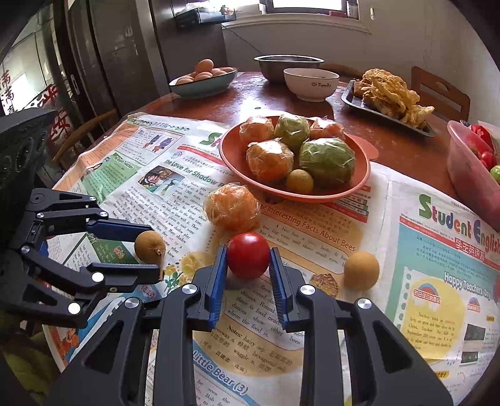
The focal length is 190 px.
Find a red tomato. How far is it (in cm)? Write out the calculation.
Location: (248, 255)
Edges: (227, 256), (270, 256)
Size in pixels = 270 - 227 = 43 px
Real size ≈ 2.7 cm
Distance = focal length * real size / size in pixels = 190 * 2.7 / 43 = 11.9 cm
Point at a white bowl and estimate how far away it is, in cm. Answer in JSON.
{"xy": [311, 82], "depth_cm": 27.4}
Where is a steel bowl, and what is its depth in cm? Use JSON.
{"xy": [287, 66], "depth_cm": 34.9}
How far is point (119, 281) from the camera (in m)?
0.10
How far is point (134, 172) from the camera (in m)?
0.23
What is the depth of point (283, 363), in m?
0.09
